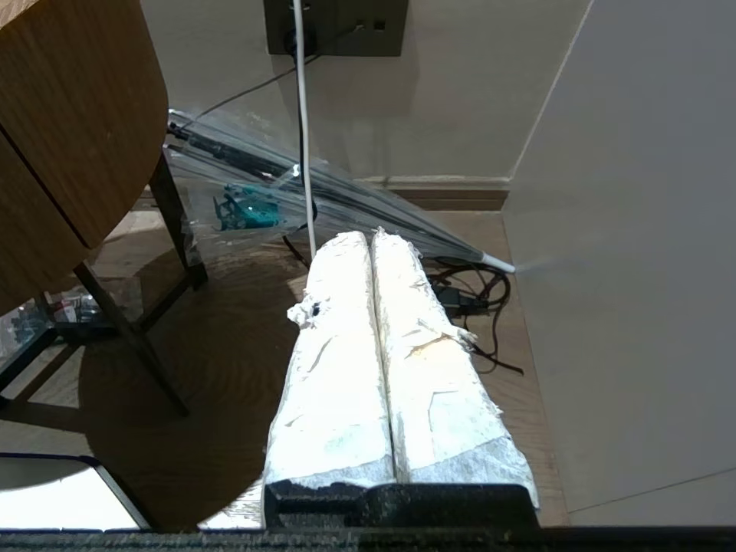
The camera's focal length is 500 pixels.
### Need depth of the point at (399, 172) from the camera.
around 88.2 cm

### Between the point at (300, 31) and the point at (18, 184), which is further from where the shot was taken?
the point at (300, 31)

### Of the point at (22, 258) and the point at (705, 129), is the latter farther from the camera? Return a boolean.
true

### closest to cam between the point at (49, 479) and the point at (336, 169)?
the point at (49, 479)

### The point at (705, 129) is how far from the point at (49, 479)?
around 65.6 cm

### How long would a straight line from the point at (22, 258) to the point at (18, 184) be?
around 5.4 cm

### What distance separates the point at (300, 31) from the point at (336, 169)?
around 27.4 cm

